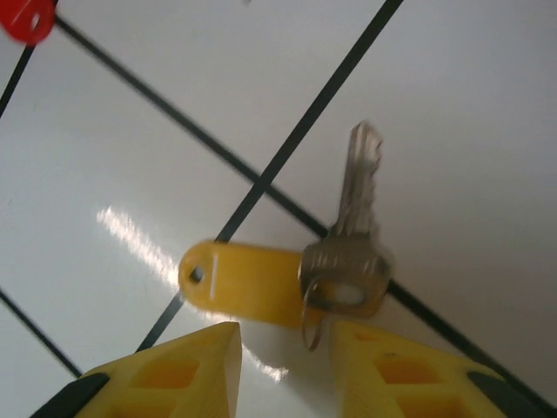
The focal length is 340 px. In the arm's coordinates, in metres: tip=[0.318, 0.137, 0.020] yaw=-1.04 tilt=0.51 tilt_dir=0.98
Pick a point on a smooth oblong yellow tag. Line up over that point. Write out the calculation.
Smooth oblong yellow tag: at (248, 285)
Spot straight below the gripper: (293, 327)
Error right in the picture ≈ -0.013 m
Error up in the picture ≈ 0.013 m
Picture right, in the arm's axes = (cos(yaw), sin(yaw)) = (cos(-1.04), sin(-1.04)) = (0.506, -0.862)
Picture up, in the arm's axes = (-sin(yaw), cos(yaw)) = (0.862, 0.506)
Move = error right × picture right + error up × picture up = -0.013 × (0.506, -0.862) + 0.013 × (0.862, 0.506) = (0.005, 0.018) m
Goal = tip + move = (0.318, 0.137) + (0.005, 0.018) = (0.323, 0.155) m
Length of the move = √(0.005² + 0.018²) = 0.019 m
Already lined up (within 0.02 m)? 0.019 < 0.02, so yes
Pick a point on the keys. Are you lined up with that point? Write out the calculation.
Keys: at (345, 262)
Spot straight below the gripper: (293, 327)
Error right in the picture ≈ 0.015 m
Error up in the picture ≈ 0.020 m
Picture right, in the arm's axes = (cos(yaw), sin(yaw)) = (cos(-1.04), sin(-1.04)) = (0.506, -0.862)
Picture up, in the arm's axes = (-sin(yaw), cos(yaw)) = (0.862, 0.506)
Move = error right × picture right + error up × picture up = 0.015 × (0.506, -0.862) + 0.020 × (0.862, 0.506) = (0.025, -0.003) m
Goal = tip + move = (0.318, 0.137) + (0.025, -0.003) = (0.343, 0.134) m
Length of the move = √(0.025² + (-0.003)²) = 0.025 m
Lined up (within 0.02 m)? 0.025 ≥ 0.02, so no
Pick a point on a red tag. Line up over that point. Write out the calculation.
Red tag: at (22, 17)
Spot straight below the gripper: (293, 327)
Error right in the picture ≈ -0.094 m
Error up in the picture ≈ 0.105 m
Picture right, in the arm's axes = (cos(yaw), sin(yaw)) = (cos(-1.04), sin(-1.04)) = (0.506, -0.862)
Picture up, in the arm's axes = (-sin(yaw), cos(yaw)) = (0.862, 0.506)
Move = error right × picture right + error up × picture up = -0.094 × (0.506, -0.862) + 0.105 × (0.862, 0.506) = (0.043, 0.134) m
Goal = tip + move = (0.318, 0.137) + (0.043, 0.134) = (0.361, 0.271) m
Length of the move = √(0.043² + 0.134²) = 0.141 m
Already lined up (within 0.02 m)? 0.141 ≥ 0.02, so no
